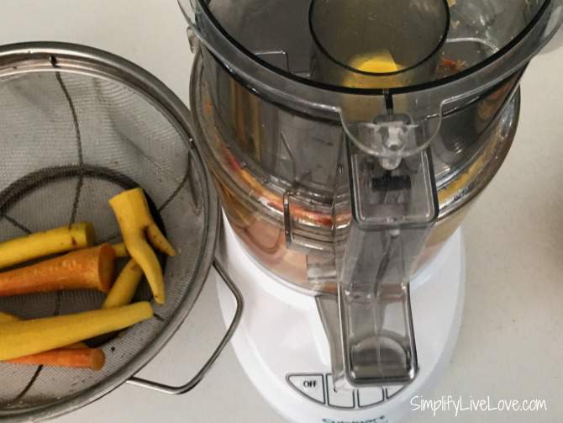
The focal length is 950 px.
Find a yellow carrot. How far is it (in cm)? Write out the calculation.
Position in the image: (139, 235)
Opposite edges: (124, 191), (164, 301)
Span in the image = sqrt((164 - 124)^2 + (301 - 191)^2) = 117 px
True span: about 9.6 cm
Depth = focal length * true span / span in the image = 950 * 9.6 / 117 = 77.9 cm
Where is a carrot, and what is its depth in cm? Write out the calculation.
Position in the image: (65, 358)
Opposite edges: (6, 362), (105, 357)
Span in the image = sqrt((105 - 6)^2 + (362 - 357)^2) = 99 px
True span: about 7.6 cm
Depth = focal length * true span / span in the image = 950 * 7.6 / 99 = 72.9 cm
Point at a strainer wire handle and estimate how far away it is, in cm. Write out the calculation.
Position in the image: (213, 356)
Opposite edges: (167, 392), (239, 291)
Span in the image = sqrt((239 - 167)^2 + (392 - 291)^2) = 124 px
True span: about 9.0 cm
Depth = focal length * true span / span in the image = 950 * 9.0 / 124 = 69.0 cm
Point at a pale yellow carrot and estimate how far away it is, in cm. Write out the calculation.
Position in the image: (124, 286)
Opposite edges: (110, 308), (138, 265)
Span in the image = sqrt((138 - 110)^2 + (308 - 265)^2) = 51 px
True span: about 4.1 cm
Depth = focal length * true span / span in the image = 950 * 4.1 / 51 = 76.4 cm
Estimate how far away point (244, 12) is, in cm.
60.7
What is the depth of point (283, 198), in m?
0.594
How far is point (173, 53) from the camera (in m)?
0.837
